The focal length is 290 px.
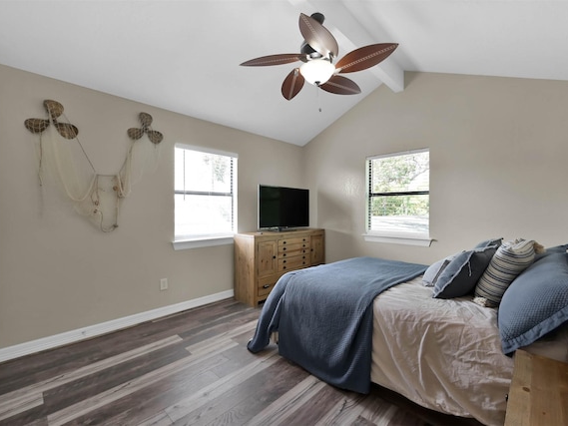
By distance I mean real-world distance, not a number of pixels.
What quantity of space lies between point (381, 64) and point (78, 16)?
2.82m

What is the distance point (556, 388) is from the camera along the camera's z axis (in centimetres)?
97

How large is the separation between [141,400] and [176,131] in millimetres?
2705

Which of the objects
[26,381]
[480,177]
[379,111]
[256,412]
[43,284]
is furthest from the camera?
[379,111]

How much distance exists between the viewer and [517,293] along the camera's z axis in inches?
55.2

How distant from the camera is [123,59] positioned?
2596 mm

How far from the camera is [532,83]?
2.81m

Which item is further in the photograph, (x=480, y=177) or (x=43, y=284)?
(x=480, y=177)

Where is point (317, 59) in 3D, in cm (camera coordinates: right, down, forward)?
(23, -103, 191)

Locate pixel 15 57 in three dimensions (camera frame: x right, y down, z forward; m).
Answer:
(-2.14, -1.25, 2.37)

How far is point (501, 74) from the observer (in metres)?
2.93

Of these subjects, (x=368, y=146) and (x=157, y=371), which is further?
(x=368, y=146)

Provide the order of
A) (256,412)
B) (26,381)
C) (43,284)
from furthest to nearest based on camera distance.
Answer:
(43,284), (26,381), (256,412)

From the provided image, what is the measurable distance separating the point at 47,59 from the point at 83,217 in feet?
4.49

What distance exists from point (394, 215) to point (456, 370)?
267 cm

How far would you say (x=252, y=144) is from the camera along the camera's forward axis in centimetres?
423

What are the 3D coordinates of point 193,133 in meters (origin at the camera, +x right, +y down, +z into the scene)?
(-1.12, -0.99, 3.59)

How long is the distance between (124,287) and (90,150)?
1.42m

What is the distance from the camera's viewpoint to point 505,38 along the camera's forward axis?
227 cm

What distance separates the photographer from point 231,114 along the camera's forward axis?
368 cm

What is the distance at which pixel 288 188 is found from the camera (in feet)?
14.5

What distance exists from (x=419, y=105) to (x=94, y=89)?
3.65m
